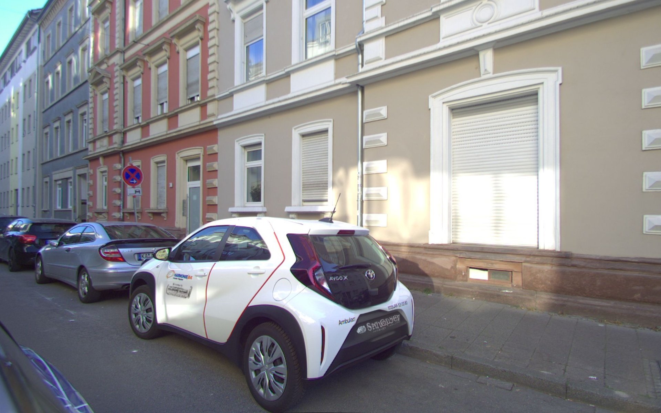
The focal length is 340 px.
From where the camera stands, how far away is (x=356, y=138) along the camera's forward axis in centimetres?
758

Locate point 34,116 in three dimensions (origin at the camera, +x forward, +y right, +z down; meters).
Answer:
(25.71, -21.78, -6.50)

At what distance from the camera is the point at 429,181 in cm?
631

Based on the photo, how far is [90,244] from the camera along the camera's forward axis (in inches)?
237

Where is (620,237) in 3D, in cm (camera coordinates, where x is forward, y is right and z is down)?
(461, 397, 42)

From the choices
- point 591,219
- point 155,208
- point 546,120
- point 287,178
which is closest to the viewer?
point 591,219

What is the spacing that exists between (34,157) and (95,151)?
12.8 m

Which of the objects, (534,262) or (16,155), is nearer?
(534,262)

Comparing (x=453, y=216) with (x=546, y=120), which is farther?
(x=453, y=216)

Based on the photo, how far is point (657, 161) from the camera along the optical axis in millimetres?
4400

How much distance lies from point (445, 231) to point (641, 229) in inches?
102

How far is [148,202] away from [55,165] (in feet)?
45.0

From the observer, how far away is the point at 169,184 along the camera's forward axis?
12.7m

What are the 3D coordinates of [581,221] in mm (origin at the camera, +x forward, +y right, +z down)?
(4887, 3648, 229)

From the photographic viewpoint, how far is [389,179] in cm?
683

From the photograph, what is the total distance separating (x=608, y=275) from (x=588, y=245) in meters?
0.44

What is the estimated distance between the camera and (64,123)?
69.8 feet

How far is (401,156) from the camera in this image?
6652 millimetres

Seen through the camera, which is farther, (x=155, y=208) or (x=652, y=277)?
(x=155, y=208)

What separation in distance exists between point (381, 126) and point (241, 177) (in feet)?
16.2

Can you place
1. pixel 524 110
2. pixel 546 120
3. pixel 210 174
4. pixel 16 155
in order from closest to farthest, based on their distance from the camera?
pixel 546 120, pixel 524 110, pixel 210 174, pixel 16 155

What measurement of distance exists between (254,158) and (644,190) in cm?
895

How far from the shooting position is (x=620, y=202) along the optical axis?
4.62m
